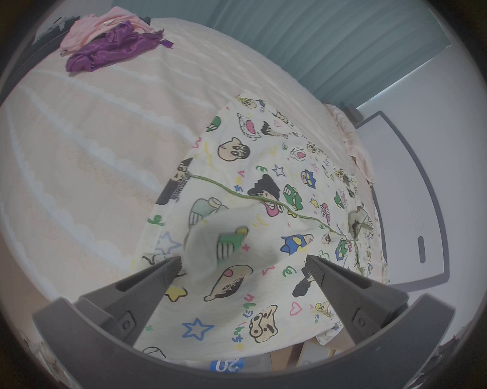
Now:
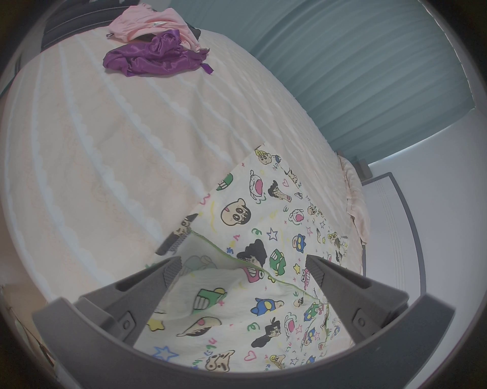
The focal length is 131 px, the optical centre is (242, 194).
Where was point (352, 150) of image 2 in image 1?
[336, 96]
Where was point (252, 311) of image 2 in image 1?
[282, 249]
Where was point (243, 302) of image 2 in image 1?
[269, 242]
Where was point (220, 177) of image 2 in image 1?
[207, 122]
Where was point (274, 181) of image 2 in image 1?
[265, 122]
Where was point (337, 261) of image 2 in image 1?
[351, 198]
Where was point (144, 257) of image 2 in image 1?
[145, 211]
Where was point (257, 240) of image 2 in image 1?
[264, 175]
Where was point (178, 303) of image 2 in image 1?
[195, 258]
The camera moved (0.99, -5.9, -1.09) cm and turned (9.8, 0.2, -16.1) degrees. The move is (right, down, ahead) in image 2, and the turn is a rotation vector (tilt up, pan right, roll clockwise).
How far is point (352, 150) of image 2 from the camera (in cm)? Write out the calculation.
In image 1: (336, 96)
Lens distortion: too large to triangulate
Depth ≈ 124.7 cm
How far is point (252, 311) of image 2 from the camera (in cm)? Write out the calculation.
In image 1: (282, 249)
Lens distortion: too large to triangulate
Depth ≈ 14.4 cm
